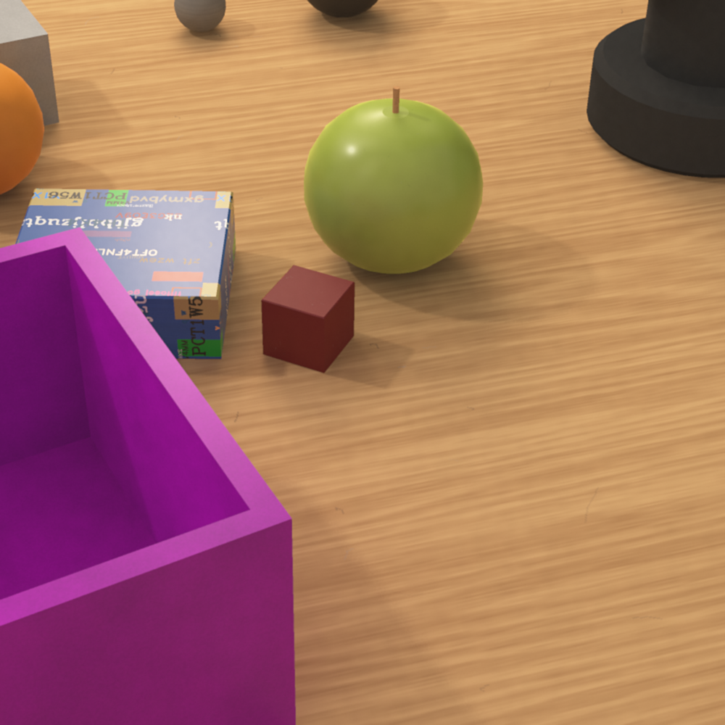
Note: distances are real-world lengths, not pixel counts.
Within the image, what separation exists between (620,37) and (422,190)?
0.618 feet

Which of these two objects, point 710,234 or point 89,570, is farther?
point 710,234

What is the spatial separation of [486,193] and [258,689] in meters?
0.301

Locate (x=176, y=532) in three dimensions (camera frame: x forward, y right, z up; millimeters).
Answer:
(420, -54, -50)

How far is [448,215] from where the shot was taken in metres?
0.538

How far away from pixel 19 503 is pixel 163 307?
91mm

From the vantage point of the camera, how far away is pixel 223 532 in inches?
13.50

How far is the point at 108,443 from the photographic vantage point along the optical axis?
1.528 ft

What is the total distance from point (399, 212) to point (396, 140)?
2.7 cm

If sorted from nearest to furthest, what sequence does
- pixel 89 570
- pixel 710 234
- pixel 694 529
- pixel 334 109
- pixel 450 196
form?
1. pixel 89 570
2. pixel 694 529
3. pixel 450 196
4. pixel 710 234
5. pixel 334 109

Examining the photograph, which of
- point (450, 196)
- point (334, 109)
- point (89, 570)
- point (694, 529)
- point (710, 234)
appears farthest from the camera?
point (334, 109)

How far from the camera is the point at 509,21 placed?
759 millimetres

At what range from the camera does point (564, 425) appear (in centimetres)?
50.0

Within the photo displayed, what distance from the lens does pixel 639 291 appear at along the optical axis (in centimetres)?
56.5

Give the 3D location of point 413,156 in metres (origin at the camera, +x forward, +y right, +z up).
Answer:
(0.530, 0.019, 0.076)

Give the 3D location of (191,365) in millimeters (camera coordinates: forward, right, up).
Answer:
(524, -62, -1)

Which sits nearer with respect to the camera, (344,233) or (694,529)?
(694,529)

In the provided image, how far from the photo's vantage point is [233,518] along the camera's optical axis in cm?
34.7

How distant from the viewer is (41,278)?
0.442 meters

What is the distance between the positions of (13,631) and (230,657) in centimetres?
6.4

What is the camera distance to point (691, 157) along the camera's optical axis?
62.6 cm

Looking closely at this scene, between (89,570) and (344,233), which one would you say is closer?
(89,570)

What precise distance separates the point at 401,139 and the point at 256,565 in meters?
0.228
